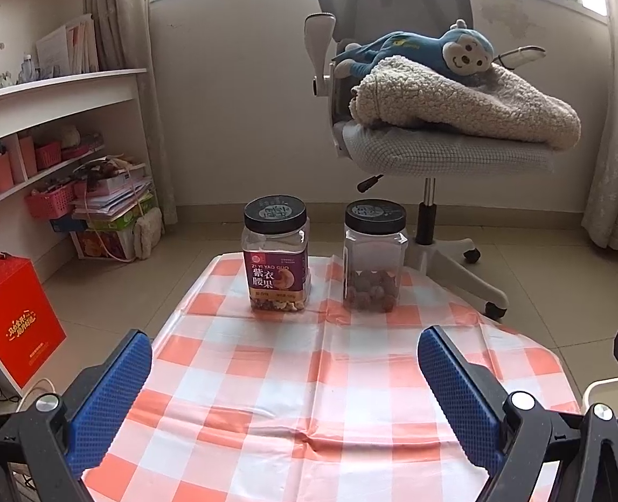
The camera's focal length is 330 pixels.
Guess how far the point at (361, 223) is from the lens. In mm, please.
470
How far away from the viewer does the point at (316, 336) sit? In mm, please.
484
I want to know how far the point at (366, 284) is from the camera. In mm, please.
512
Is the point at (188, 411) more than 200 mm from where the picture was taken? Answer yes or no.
Yes.
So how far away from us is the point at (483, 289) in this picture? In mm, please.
829
